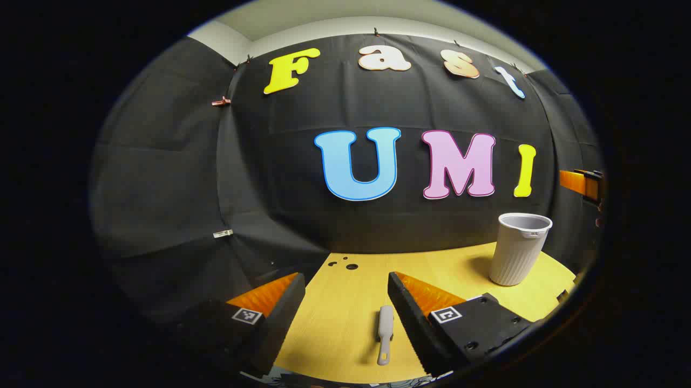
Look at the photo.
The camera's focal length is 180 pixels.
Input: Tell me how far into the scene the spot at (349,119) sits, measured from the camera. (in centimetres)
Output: 65.9cm
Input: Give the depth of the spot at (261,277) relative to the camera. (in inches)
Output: 26.8in
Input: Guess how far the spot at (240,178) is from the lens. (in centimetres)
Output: 68.8cm
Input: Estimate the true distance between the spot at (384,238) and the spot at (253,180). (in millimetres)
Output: 685mm
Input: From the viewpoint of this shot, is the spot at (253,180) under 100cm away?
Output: Yes
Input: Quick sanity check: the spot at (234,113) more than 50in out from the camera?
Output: No
